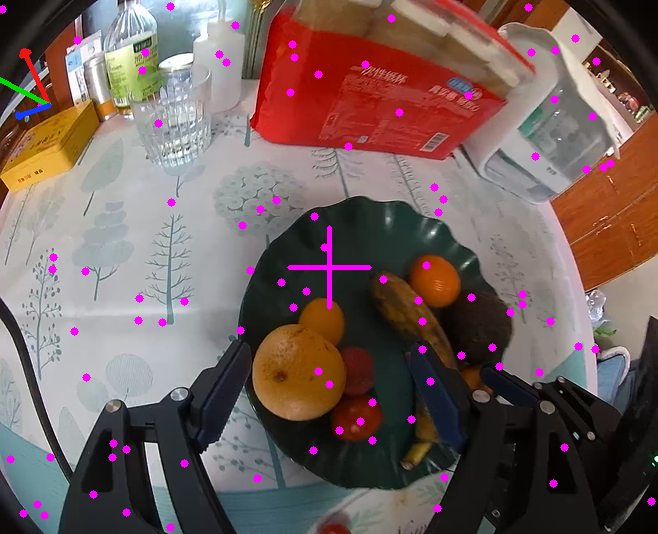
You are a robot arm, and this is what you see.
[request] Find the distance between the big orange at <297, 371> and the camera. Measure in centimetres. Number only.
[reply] 12.0
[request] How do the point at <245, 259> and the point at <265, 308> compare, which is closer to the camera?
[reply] point at <265, 308>
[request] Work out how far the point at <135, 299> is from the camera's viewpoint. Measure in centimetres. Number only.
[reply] 15.6
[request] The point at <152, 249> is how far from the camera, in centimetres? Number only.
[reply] 17.3
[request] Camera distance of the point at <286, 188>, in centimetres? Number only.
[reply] 22.8
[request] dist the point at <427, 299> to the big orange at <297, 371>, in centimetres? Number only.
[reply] 12.4
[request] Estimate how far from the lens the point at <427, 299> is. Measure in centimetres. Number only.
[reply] 19.4
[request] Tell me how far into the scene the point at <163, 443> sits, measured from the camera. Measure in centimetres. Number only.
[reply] 4.8
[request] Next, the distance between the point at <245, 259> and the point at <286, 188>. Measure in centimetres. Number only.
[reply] 8.3
